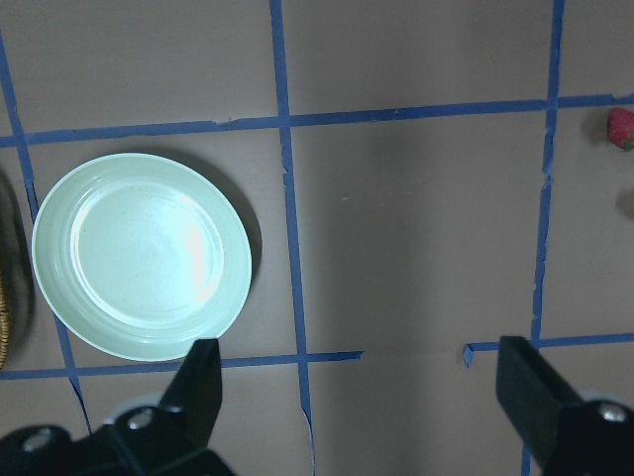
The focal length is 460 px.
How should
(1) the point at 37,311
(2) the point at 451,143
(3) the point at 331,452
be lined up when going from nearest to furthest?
(2) the point at 451,143 → (1) the point at 37,311 → (3) the point at 331,452

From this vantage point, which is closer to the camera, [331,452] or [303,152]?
[303,152]

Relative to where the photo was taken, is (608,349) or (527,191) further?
(608,349)

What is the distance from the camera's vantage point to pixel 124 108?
0.41m

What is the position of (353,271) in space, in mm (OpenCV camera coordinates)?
(28, 34, 451)

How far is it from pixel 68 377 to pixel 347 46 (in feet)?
1.41

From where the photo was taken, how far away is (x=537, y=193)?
0.43m

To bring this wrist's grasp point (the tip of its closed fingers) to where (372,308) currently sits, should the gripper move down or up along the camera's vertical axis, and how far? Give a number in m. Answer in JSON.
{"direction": "down", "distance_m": 0.033}

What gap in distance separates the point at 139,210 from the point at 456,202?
294mm

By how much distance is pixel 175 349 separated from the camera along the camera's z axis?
0.45 meters

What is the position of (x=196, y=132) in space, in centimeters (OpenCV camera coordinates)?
(-11.5, -9.3, 41.4)

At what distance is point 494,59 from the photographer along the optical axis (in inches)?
15.80

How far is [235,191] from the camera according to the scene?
1.407 ft

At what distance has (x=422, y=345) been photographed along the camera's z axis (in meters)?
0.47

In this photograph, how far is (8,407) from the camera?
0.49m

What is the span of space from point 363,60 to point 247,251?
7.75 inches

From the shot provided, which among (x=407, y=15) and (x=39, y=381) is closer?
(x=407, y=15)

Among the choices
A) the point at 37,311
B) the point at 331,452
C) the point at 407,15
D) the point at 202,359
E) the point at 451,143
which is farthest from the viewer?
the point at 331,452

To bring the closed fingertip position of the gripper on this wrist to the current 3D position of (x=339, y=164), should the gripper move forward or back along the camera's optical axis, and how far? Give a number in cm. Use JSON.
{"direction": "forward", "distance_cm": 26.4}

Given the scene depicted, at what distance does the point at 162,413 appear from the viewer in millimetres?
105

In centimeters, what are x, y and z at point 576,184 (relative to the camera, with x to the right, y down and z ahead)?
(23.4, -4.8, 43.1)

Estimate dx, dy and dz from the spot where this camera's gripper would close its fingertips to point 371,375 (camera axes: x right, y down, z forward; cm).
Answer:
(3.8, 10.6, 32.4)

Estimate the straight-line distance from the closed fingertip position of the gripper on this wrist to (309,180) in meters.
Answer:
0.28

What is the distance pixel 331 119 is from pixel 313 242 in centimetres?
11.5

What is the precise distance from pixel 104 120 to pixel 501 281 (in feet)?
1.31

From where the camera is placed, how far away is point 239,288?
0.43 meters

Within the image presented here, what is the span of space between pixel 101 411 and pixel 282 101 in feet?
1.23
